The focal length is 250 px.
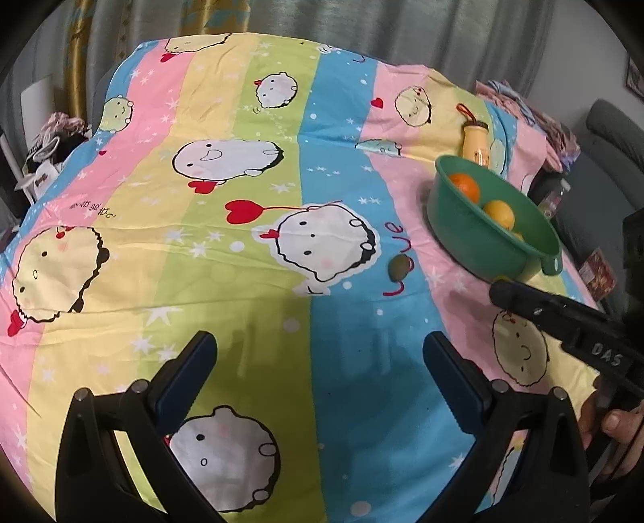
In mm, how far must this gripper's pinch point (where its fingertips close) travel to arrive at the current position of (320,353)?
40

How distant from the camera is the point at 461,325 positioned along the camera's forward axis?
0.20 metres

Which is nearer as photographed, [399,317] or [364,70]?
[399,317]

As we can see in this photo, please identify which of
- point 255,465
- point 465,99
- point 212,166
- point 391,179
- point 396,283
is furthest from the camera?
point 465,99

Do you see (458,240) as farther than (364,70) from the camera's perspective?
No

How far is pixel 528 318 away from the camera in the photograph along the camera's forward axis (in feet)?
0.37

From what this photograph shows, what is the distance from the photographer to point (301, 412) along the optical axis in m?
0.13

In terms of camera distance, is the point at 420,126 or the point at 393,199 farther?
the point at 420,126

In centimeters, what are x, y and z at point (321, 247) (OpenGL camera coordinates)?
(-0.2, 1.5, -22.8)

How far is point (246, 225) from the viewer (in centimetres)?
22.8

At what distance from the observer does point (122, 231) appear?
187mm

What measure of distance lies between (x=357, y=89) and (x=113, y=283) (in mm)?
487

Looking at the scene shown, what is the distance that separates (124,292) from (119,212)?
0.12 m

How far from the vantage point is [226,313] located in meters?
0.16

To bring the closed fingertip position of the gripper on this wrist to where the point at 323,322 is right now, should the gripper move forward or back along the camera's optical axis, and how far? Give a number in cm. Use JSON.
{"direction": "forward", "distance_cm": 4.6}

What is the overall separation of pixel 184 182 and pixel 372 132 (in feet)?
1.18

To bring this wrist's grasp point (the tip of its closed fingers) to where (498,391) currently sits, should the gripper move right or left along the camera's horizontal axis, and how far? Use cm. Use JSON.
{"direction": "right", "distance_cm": 5.9}

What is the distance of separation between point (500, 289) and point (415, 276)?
0.10m

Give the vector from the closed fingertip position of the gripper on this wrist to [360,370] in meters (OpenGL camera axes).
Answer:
(0.026, -0.039, -0.026)

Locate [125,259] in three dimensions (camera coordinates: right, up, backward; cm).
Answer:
(-17.8, 0.3, -17.0)

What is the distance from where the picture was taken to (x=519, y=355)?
17.7 centimetres

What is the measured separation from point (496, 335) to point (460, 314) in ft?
0.16

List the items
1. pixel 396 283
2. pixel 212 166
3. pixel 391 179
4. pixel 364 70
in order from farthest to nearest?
pixel 364 70, pixel 391 179, pixel 212 166, pixel 396 283

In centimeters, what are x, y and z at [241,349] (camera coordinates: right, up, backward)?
(-5.4, -5.7, -15.0)

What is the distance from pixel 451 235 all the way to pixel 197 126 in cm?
44.7

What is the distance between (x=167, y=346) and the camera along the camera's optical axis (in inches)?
5.38

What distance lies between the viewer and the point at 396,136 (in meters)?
0.44
